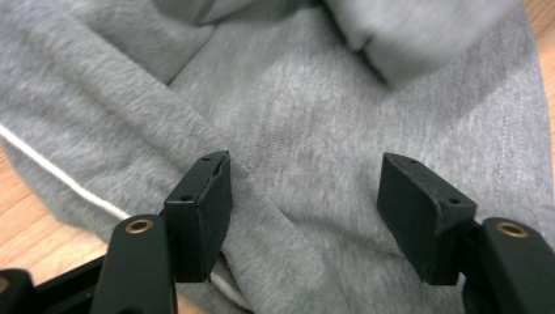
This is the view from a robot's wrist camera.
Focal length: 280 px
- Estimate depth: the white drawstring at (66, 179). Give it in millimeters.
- 94 millimeters
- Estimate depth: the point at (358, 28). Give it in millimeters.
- 126 millimeters
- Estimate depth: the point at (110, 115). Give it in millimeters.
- 117 millimeters
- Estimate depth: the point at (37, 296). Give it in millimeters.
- 55 millimeters
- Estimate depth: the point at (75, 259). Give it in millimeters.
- 103 millimeters
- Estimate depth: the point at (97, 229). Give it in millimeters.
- 90 millimeters
